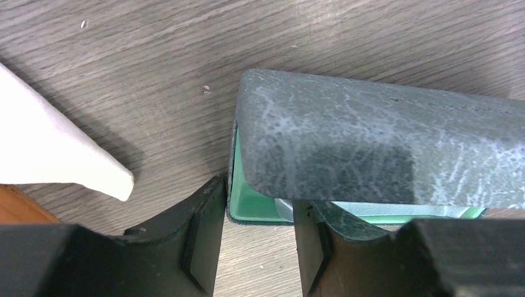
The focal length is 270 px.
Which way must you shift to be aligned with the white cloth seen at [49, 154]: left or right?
Left.
